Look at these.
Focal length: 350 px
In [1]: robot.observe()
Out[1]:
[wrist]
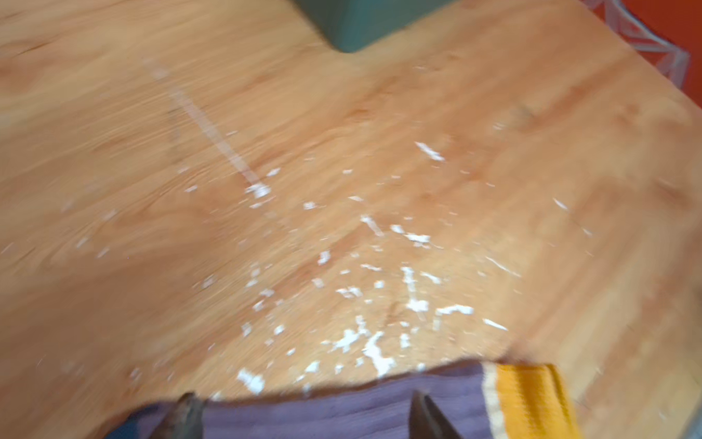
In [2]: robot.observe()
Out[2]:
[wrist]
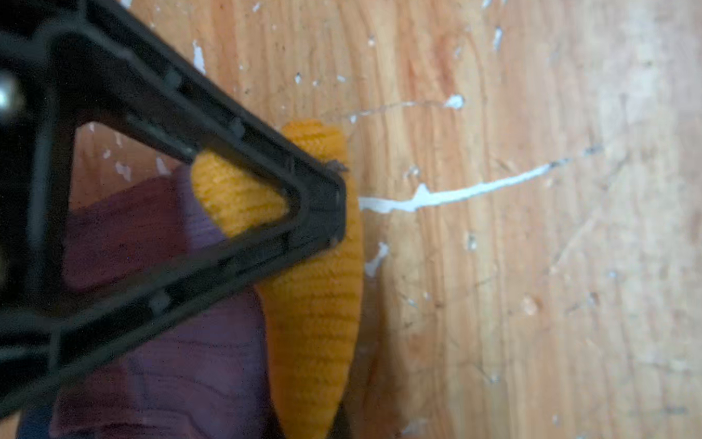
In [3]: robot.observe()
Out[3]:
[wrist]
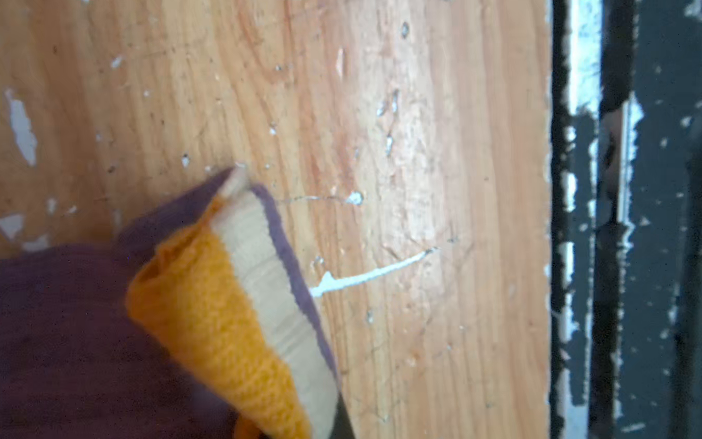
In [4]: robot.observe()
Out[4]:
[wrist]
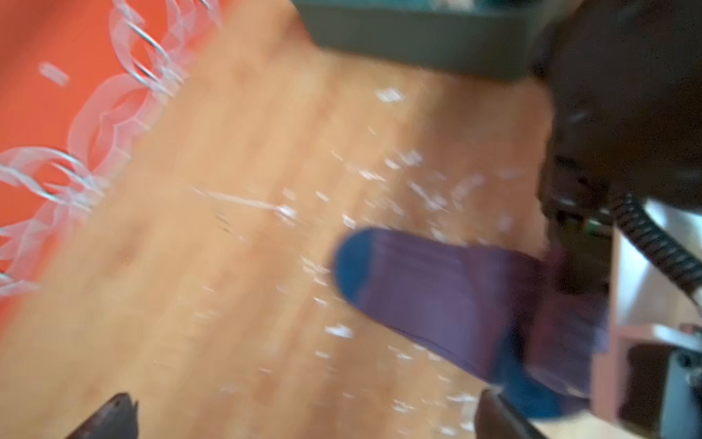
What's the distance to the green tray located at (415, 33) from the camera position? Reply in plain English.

From the lens, the green tray located at (415, 33) is about 0.371 metres away.

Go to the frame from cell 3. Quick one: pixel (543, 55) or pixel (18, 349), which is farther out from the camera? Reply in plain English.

Of pixel (18, 349) and pixel (543, 55), the more distant from the viewpoint is pixel (543, 55).

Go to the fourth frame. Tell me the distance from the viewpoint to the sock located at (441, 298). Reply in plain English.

Seen from the camera, the sock located at (441, 298) lies at a depth of 0.295 metres.

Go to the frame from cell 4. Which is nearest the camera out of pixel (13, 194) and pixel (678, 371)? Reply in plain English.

Of pixel (13, 194) and pixel (678, 371), the lower depth value goes to pixel (678, 371).

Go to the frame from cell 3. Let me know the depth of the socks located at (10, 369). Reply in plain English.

The distance from the camera to the socks located at (10, 369) is 0.078 metres.

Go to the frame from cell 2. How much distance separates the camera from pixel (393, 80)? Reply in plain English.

Looking through the camera, pixel (393, 80) is about 0.098 metres away.

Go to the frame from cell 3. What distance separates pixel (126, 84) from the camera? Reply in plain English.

The range from the camera to pixel (126, 84) is 0.078 metres.

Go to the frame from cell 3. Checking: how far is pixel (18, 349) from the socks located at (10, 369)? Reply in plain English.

The socks located at (10, 369) lies at a distance from pixel (18, 349) of about 0.005 metres.

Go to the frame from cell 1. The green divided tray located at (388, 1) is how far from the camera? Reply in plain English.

From the lens, the green divided tray located at (388, 1) is about 0.337 metres away.

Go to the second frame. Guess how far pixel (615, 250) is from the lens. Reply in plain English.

The range from the camera to pixel (615, 250) is 0.088 metres.

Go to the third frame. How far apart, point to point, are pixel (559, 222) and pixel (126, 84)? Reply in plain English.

Straight-line distance, pixel (559, 222) to pixel (126, 84): 0.128 metres.

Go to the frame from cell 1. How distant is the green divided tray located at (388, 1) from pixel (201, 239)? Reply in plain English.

The straight-line distance between pixel (201, 239) and the green divided tray located at (388, 1) is 0.268 metres.

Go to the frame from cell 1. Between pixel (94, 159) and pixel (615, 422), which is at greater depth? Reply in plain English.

Of pixel (94, 159) and pixel (615, 422), the one farther from the camera is pixel (615, 422).

